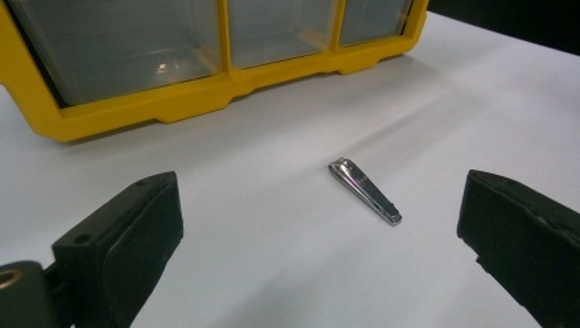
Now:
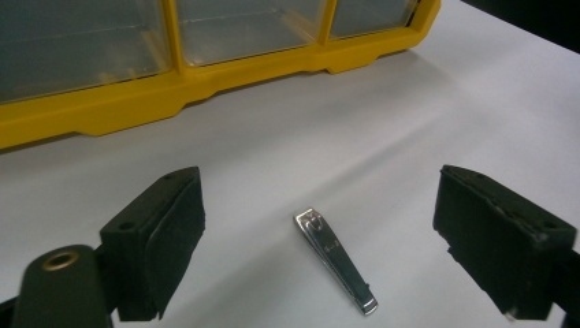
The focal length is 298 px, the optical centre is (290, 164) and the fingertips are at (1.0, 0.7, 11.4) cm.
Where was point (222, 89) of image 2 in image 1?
[260, 86]
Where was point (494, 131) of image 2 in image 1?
[485, 108]
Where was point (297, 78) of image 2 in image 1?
[315, 79]
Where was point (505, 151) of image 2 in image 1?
[496, 121]
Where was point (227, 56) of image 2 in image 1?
[262, 61]
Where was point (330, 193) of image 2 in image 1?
[353, 152]
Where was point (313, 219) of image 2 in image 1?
[345, 163]
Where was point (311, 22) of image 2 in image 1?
[322, 34]
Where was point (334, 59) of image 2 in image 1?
[345, 61]
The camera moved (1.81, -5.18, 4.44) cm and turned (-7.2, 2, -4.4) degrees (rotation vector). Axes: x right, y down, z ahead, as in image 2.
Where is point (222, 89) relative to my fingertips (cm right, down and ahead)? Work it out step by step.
Same point in image 1: (260, 86)
Lens distortion: small
Corrected for the turn = (260, 86) rotated by (7.2, -2, 4.4) degrees = (256, 41)
Shift in y = 41 - 89 = -48 px
Pixels from centre = 41 - 164 = -123 px
Depth = (focal length × move down - pixels from centre × move ahead) / shift = (298 × (-5.18) - (-123) × 4.44) / (-48) = (-1543.64 - (-546.12)) / (-48) = -997.52 / (-48) = 20.8 cm
Right of the camera = (x - centre x) × depth / focal length = (222 - 290) × 20.8 / 298 = -4.7 cm
Down from the camera = (y - centre y) × depth / focal length = (89 - 164) × 20.8 / 298 = -5.2 cm
Offset = (right, down, depth) - fingertips = (-4.7, -5.2, 20.8) - (1.0, 0.7, 11.4) = (-5.7, -5.9, 9.4) cm
Between the fingers? no
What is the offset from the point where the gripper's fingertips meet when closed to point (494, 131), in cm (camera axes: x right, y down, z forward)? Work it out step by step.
Same point in image 1: (485, 108)
Lens distortion: small
Corrected for the turn = (485, 108) rotated by (7.2, -2, 4.4) degrees = (481, 85)
Shift in y = 85 - 131 = -46 px
Pixels from centre = 85 - 164 = -79 px
Depth = (focal length × move down - pixels from centre × move ahead) / shift = (298 × (-5.18) - (-79) × 4.44) / (-46) = (-1543.64 - (-350.76)) / (-46) = -1192.88 / (-46) = 25.9 cm
Right of the camera ≈ 18.0 cm
Down from the camera ≈ -2.9 cm
Offset = (right, down, depth) - fingertips = (18.0, -2.9, 25.9) - (1.0, 0.7, 11.4) = (17.0, -3.6, 14.5) cm
Between the fingers? no
